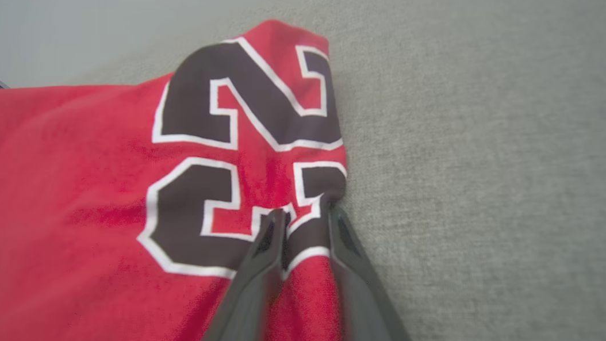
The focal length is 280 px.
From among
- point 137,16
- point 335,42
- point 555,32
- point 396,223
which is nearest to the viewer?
point 396,223

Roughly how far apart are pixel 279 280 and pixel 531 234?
64mm

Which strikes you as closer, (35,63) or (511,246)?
(511,246)

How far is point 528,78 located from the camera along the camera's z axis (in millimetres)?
95

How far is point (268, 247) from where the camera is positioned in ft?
0.263

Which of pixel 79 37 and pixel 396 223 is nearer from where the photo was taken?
pixel 396 223

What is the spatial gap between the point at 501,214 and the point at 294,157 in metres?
0.063

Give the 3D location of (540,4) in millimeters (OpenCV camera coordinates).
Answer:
(96, -67, 115)

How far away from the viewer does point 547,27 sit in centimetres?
10.6

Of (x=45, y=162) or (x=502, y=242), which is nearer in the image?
(x=502, y=242)

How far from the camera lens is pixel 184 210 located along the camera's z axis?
0.089 meters

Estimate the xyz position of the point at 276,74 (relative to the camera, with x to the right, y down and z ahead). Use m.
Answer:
(-0.010, -0.034, 0.103)

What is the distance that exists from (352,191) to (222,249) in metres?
0.045

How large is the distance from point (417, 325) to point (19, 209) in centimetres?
14.6

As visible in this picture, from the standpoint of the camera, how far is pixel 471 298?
0.212 ft

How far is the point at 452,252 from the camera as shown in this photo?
0.072 metres

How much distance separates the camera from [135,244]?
8.6 cm

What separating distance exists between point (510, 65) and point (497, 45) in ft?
0.042

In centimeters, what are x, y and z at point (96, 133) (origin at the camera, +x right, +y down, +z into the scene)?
(-8.1, -1.4, 11.1)

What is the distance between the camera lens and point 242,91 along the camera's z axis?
102 mm

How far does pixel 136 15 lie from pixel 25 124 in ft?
1.861

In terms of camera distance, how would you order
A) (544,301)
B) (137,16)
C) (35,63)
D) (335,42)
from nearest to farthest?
(544,301), (335,42), (137,16), (35,63)

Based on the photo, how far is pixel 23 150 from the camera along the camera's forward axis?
4.77 inches
